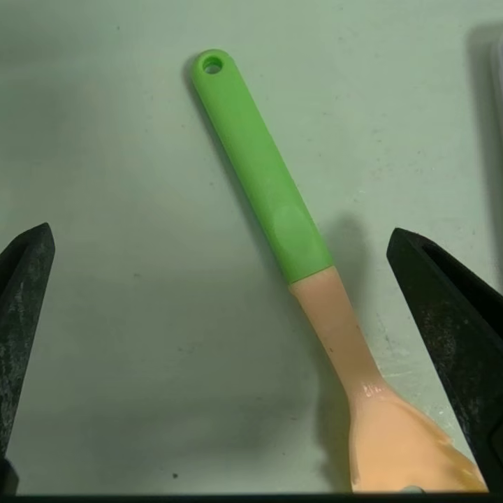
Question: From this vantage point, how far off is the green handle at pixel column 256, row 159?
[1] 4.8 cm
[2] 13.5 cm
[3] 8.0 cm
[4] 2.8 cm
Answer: 2

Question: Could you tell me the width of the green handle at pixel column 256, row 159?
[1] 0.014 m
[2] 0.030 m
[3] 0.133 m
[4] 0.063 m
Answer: 1

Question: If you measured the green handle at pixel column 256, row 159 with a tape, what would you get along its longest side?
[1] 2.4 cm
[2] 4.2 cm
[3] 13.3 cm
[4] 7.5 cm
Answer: 4

